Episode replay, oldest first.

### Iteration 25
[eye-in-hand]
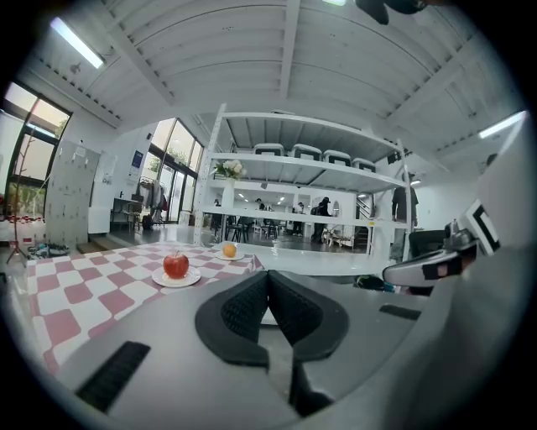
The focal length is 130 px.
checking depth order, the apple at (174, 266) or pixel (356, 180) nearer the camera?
the apple at (174, 266)
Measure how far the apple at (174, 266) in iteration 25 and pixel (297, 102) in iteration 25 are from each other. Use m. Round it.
about 2.3 m
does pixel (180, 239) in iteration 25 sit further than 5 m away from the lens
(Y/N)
N

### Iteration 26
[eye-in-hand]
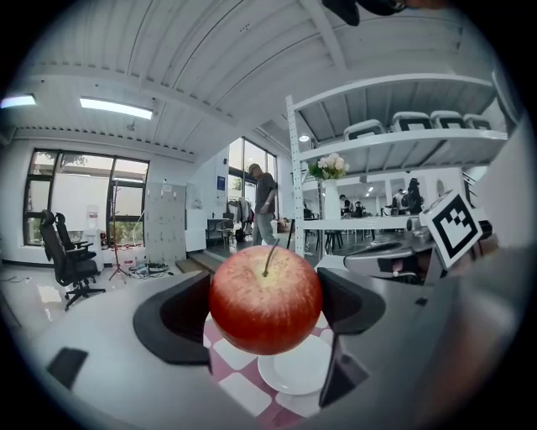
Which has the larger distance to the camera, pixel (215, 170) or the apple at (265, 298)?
pixel (215, 170)
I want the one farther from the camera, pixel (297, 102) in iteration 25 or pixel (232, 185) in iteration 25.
pixel (297, 102) in iteration 25
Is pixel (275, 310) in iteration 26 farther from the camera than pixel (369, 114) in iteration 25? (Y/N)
N
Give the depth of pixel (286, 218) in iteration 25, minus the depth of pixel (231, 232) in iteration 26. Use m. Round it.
-3.1 m
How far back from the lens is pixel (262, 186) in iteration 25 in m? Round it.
about 1.6 m
